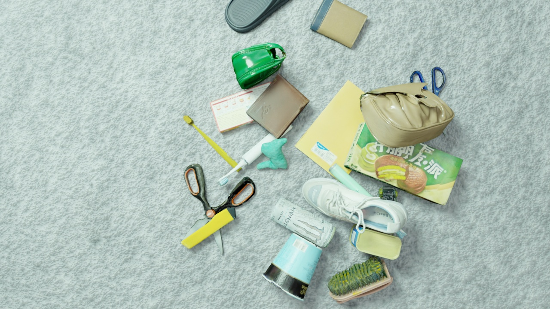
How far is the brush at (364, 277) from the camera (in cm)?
89.4
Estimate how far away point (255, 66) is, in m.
0.867
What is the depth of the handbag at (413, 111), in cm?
85.4
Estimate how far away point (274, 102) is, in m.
0.900
